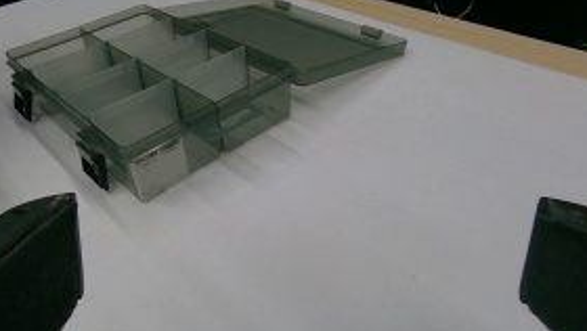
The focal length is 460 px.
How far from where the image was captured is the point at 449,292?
0.699 ft

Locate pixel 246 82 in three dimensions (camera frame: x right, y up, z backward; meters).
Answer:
(-0.036, 0.061, -0.336)

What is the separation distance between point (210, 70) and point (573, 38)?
1.278m

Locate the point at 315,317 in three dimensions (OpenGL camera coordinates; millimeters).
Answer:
(9, -68, -203)

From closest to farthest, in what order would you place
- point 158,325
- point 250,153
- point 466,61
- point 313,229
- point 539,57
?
1. point 158,325
2. point 313,229
3. point 250,153
4. point 466,61
5. point 539,57

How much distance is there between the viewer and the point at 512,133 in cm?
30.3

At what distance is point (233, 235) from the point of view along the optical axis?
0.241m

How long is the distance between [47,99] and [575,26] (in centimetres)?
136.6

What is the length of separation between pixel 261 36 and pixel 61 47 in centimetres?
17.1

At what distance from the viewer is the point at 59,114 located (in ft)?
0.966

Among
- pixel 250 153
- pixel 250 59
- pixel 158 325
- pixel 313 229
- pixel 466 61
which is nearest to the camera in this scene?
pixel 158 325

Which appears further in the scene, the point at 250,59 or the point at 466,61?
the point at 466,61

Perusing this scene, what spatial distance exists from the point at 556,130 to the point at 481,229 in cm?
10.8

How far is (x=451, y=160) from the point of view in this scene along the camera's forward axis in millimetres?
284

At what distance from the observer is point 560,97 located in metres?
0.333

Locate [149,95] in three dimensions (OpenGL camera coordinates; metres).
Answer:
(-0.092, 0.045, -0.284)

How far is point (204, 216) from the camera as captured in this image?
0.828 feet

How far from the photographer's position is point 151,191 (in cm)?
26.1

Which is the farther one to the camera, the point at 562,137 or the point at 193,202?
the point at 562,137

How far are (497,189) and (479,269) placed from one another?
2.37 inches

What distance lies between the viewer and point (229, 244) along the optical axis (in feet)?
0.775

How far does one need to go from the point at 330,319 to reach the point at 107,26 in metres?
0.309

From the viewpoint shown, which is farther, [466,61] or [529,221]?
[466,61]
